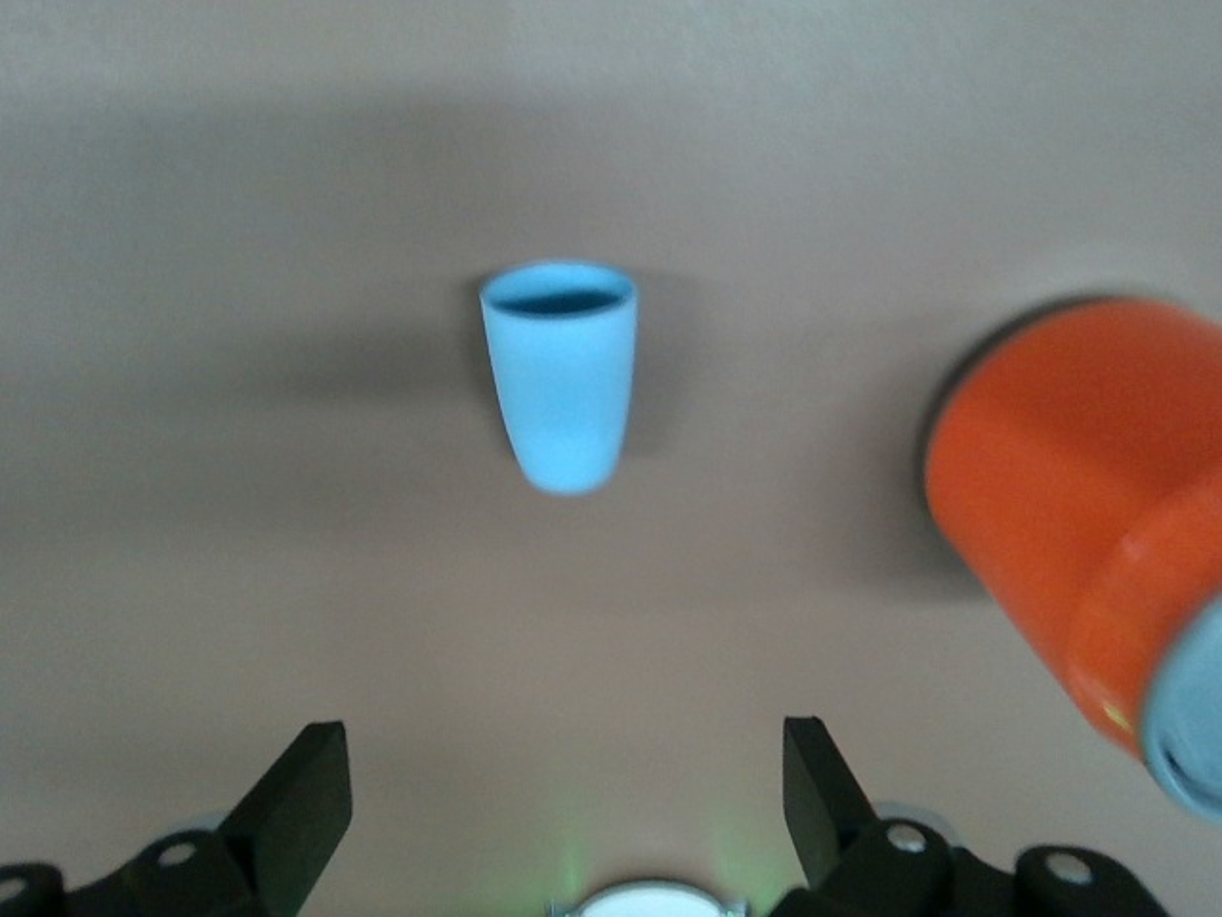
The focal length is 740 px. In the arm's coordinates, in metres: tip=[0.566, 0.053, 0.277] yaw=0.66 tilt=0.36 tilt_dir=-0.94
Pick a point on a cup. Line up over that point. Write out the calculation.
Cup: at (583, 411)
Going straight down, the gripper lands at: (591, 380)
Offset right in the image ≈ -0.004 m
Offset up in the image ≈ -0.017 m
Image right, in the arm's axes = (cos(yaw), sin(yaw)) = (cos(0.66), sin(0.66)) = (0.790, 0.613)
Image up, in the arm's axes = (-sin(yaw), cos(yaw)) = (-0.613, 0.790)
Move = offset right * image right + offset up * image up = -0.004 * (0.790, 0.613) + (-0.017) * (-0.613, 0.790) = (0.007, -0.016) m
Target = tip + move = (0.566, 0.053) + (0.007, -0.016) = (0.573, 0.037) m
Distance to move = sqrt(0.007^2 + (-0.016)^2) = 0.017 m
Lined up already (within 0.02 m)? 0.017 < 0.02, so yes
